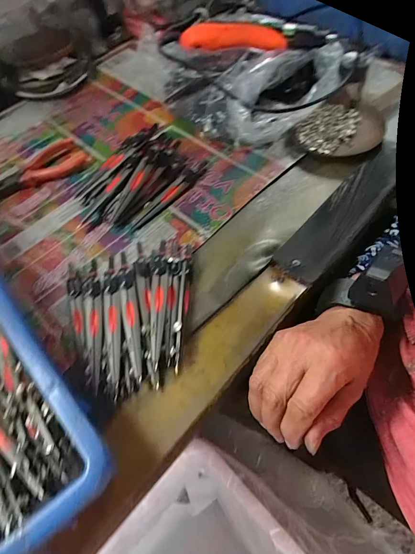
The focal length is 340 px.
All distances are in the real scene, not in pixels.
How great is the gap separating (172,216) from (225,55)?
10.54 inches

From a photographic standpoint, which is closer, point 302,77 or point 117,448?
point 117,448

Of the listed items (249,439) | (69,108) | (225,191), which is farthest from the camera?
(69,108)

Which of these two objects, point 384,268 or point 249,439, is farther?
point 249,439

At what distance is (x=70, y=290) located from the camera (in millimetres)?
346

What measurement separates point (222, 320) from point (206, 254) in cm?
7.8

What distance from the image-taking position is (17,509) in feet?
0.693

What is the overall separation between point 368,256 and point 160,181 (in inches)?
9.84

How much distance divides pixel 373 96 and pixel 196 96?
235mm

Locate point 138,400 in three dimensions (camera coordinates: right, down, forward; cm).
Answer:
(-5.8, 10.4, 29.1)

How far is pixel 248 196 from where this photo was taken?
401 millimetres

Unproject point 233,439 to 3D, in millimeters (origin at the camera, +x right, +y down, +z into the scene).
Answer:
(36, 223, 472)

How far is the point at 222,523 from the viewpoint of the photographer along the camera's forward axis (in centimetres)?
49.4

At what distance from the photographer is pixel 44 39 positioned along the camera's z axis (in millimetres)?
565

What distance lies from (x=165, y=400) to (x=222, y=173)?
276 mm

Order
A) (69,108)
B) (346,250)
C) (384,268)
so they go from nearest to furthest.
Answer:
(384,268), (346,250), (69,108)

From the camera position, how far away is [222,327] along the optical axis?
1.042ft

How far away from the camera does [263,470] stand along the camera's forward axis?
45.9 centimetres

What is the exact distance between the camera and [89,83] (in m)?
0.574

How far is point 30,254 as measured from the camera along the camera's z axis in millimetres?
388

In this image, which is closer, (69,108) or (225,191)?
(225,191)

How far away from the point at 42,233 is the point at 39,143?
0.598 feet

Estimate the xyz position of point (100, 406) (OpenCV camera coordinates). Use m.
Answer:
(-0.089, 0.108, 0.286)
